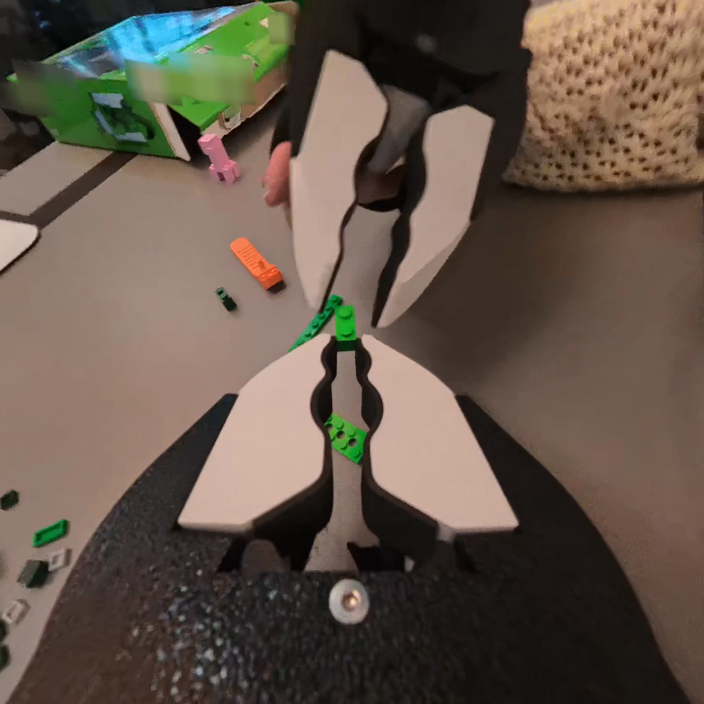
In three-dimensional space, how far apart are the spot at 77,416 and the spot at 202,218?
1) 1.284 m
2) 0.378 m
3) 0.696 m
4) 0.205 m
4
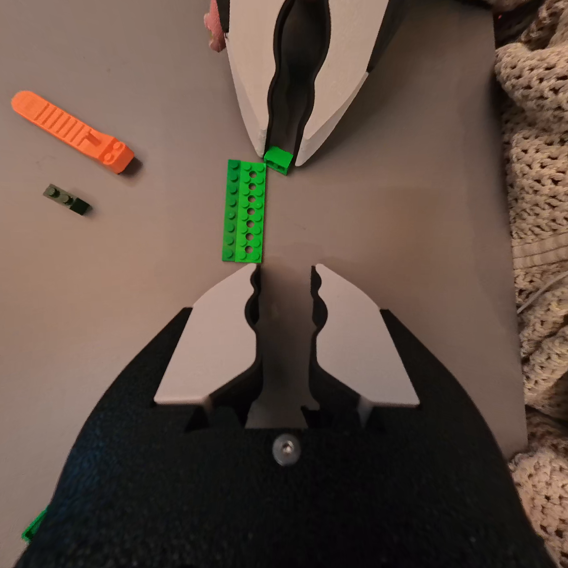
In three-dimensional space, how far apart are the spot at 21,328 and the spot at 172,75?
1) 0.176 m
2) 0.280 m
1
